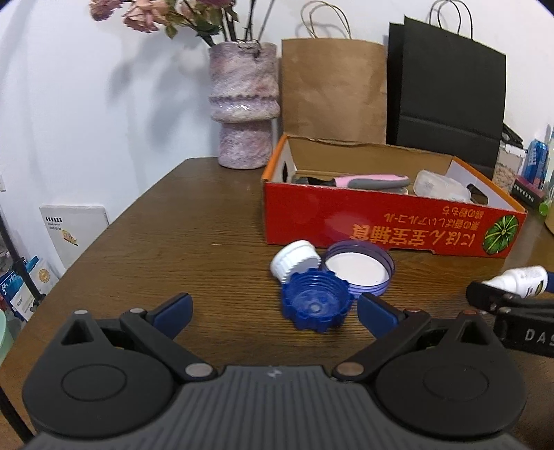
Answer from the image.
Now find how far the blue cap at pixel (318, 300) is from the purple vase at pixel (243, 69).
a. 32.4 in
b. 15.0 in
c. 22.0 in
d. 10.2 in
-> b.
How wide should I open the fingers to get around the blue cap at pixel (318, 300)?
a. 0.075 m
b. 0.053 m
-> b.
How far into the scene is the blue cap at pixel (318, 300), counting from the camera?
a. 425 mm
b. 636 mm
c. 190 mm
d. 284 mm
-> c.
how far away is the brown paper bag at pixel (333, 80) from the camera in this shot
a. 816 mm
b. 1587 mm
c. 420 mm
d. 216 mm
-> c.
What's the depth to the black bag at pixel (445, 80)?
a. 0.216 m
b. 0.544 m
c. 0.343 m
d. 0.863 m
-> c.
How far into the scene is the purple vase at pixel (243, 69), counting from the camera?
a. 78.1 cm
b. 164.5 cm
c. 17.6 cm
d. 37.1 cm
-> d.
